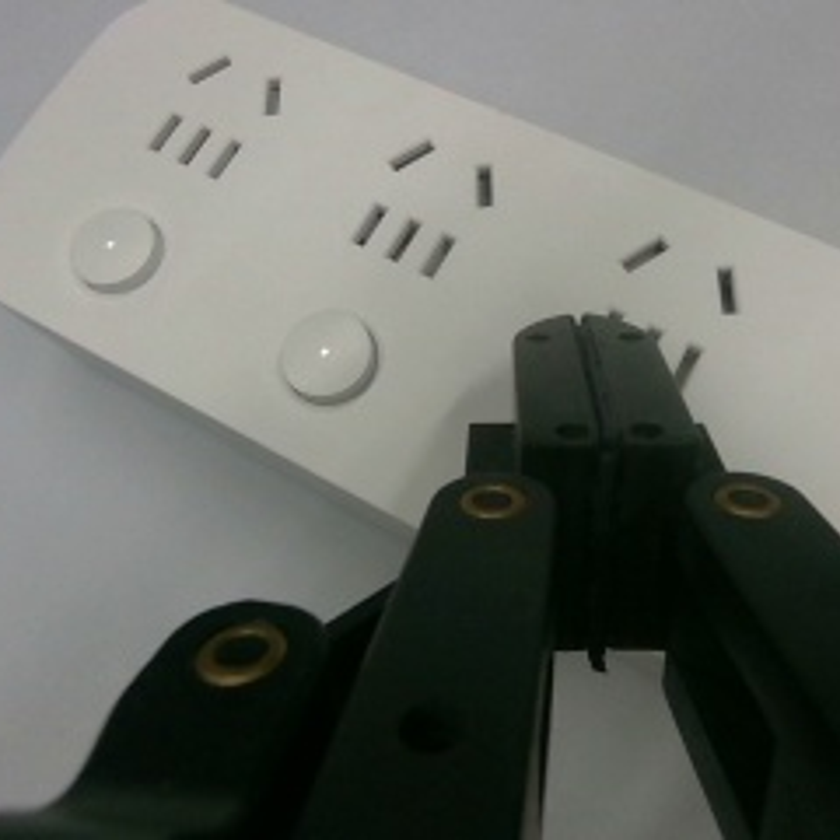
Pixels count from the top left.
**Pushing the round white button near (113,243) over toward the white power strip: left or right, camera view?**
right

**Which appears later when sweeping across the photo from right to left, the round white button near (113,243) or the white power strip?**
the round white button

